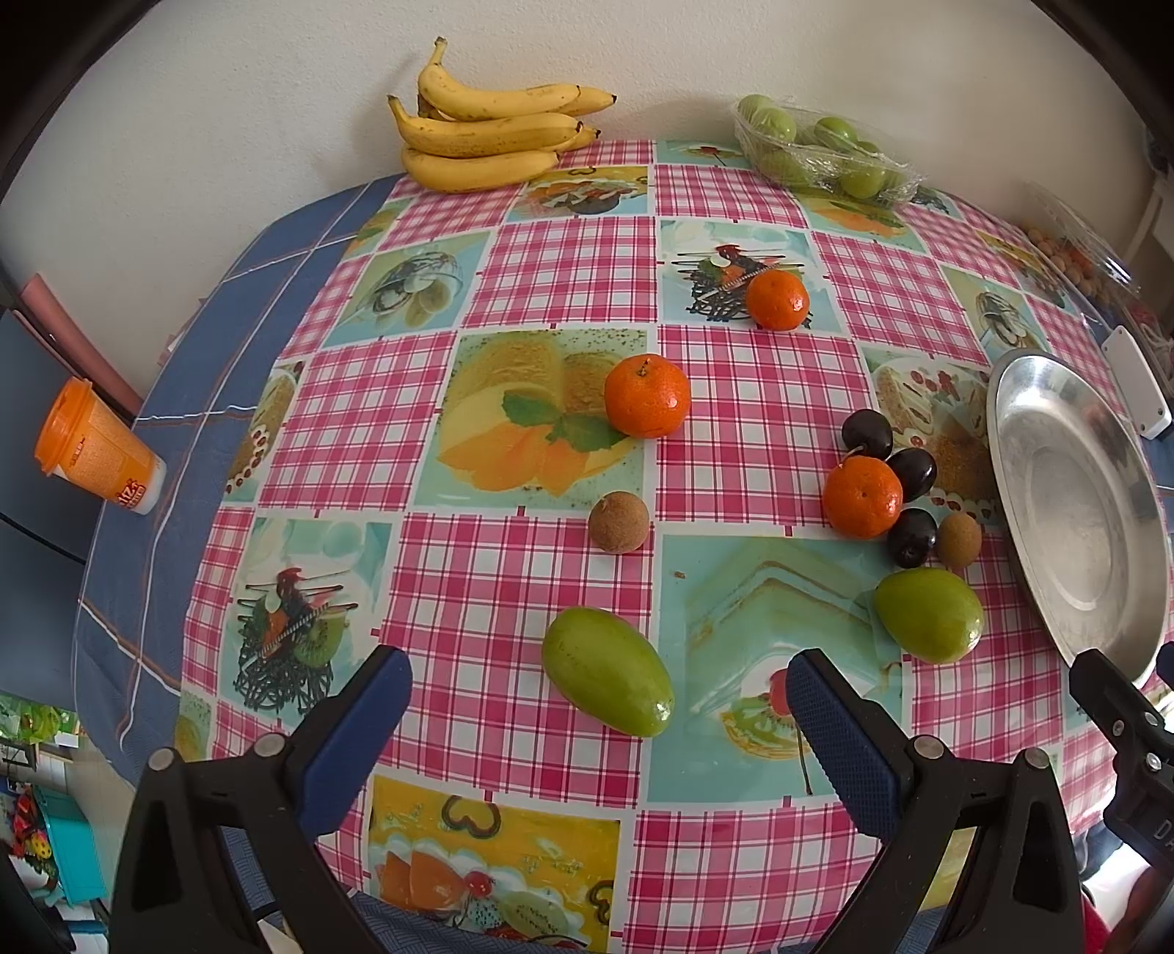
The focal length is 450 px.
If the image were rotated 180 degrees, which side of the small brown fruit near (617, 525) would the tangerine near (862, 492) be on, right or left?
Left
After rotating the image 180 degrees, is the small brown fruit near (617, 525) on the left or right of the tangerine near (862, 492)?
Right
